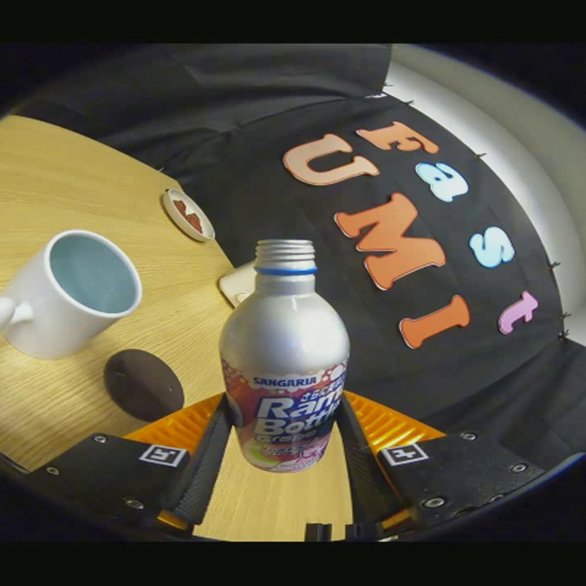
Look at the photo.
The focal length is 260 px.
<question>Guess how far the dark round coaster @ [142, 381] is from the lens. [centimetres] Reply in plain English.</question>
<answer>Relative to the camera, the dark round coaster @ [142, 381] sits at a depth of 24.6 cm.</answer>
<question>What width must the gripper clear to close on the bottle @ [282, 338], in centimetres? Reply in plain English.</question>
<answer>The span of the bottle @ [282, 338] from edge to edge is 6.1 cm.</answer>
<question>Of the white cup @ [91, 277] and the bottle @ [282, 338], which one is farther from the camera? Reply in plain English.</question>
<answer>Given the bottle @ [282, 338] and the white cup @ [91, 277], the farther one from the lens is the white cup.</answer>
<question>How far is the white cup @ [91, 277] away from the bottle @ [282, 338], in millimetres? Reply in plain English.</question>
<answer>From the white cup @ [91, 277] to the bottle @ [282, 338] it is 190 mm.</answer>
